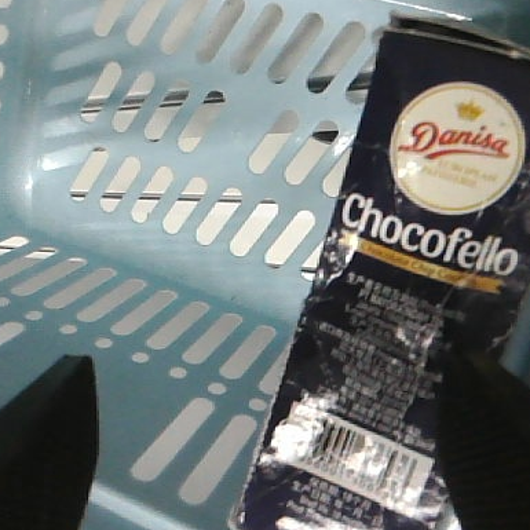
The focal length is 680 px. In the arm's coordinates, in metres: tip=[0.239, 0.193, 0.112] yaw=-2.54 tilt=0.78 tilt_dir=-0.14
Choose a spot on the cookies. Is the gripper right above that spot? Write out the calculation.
Cookies: at (430, 324)
Going straight down, the gripper lands at: (323, 392)
Gap right in the picture ≈ 0.022 m
Gap up in the picture ≈ 0.014 m
Picture right, in the arm's axes = (cos(yaw), sin(yaw)) = (cos(-2.54), sin(-2.54)) = (-0.824, -0.566)
Picture up, in the arm's axes = (-sin(yaw), cos(yaw)) = (0.566, -0.824)
Move = gap right × picture right + gap up × picture up = 0.022 × (-0.824, -0.566) + 0.014 × (0.566, -0.824) = (-0.010, -0.024) m
Goal = tip + move = (0.239, 0.193) + (-0.010, -0.024) = (0.229, 0.169) m
Length of the move = √((-0.010)² + (-0.024)²) = 0.026 m
Lined up (within 0.02 m)? 0.026 ≥ 0.02, so no
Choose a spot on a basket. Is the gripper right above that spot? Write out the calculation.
Basket: at (32, 270)
Going straight down, the gripper lands at: (323, 392)
Gap right in the picture ≈ -0.194 m
Gap up in the picture ≈ 0.034 m
Picture right, in the arm's axes = (cos(yaw), sin(yaw)) = (cos(-2.54), sin(-2.54)) = (-0.824, -0.566)
Picture up, in the arm's axes = (-sin(yaw), cos(yaw)) = (0.566, -0.824)
Move = gap right × picture right + gap up × picture up = -0.194 × (-0.824, -0.566) + 0.034 × (0.566, -0.824) = (0.179, 0.082) m
Goal = tip + move = (0.239, 0.193) + (0.179, 0.082) = (0.418, 0.275) m
Length of the move = √(0.179² + 0.082²) = 0.197 m
Lined up (within 0.02 m)? 0.197 ≥ 0.02, so no
